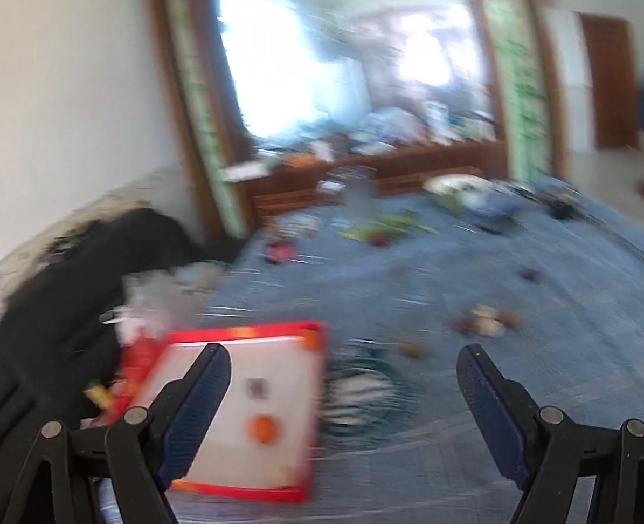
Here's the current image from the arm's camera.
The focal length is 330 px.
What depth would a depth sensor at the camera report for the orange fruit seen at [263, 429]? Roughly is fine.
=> roughly 29 centimeters
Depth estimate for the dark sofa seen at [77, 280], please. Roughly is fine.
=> roughly 97 centimeters
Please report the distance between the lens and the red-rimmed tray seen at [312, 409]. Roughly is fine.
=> roughly 34 centimeters
